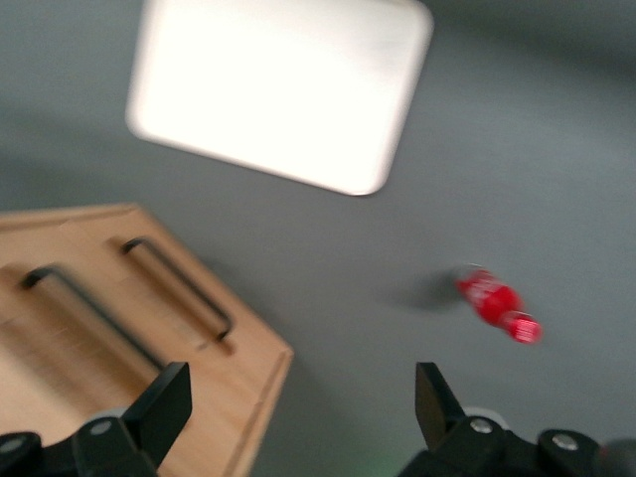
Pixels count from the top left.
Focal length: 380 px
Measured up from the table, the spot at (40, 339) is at 30.1 cm.
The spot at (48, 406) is 33.7 cm above the table.
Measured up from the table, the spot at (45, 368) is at 31.8 cm.
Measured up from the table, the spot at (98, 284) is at 20.6 cm.
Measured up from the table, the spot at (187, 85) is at 0.0 cm.
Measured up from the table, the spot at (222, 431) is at 24.3 cm.
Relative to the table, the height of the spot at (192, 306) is 12.1 cm.
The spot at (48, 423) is 34.6 cm above the table.
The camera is 56.7 cm above the table.
